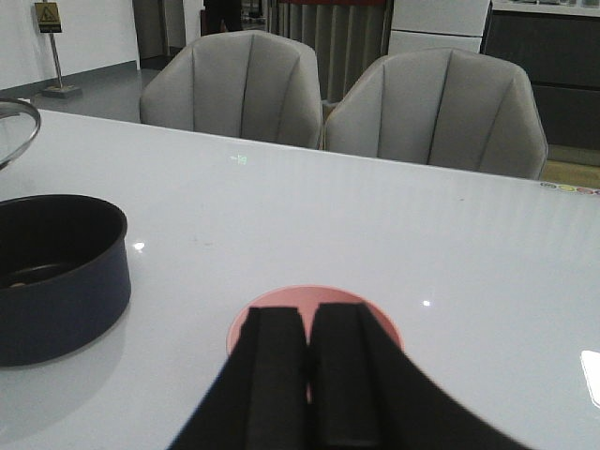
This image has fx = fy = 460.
The camera is separated from the spot at pixel [280, 408] by 8.0 cm.
The spot at pixel [303, 67] sits 114.1 cm from the camera.
The difference in camera distance, the spot at pixel [476, 62] minus the spot at pixel [83, 366], is 67.6 cm.
The spot at pixel [346, 160] is at a depth of 86.2 cm.
The depth of the spot at pixel [544, 164] is 95.8 cm.
Seen from the camera, the spot at pixel [436, 137] lies at a depth of 112.5 cm.
distance from the spot at pixel [346, 160] to the spot at pixel [436, 137] is roughly 36.9 cm
The estimated distance from the spot at pixel [544, 164] to the spot at pixel [83, 366] is 91.5 cm.
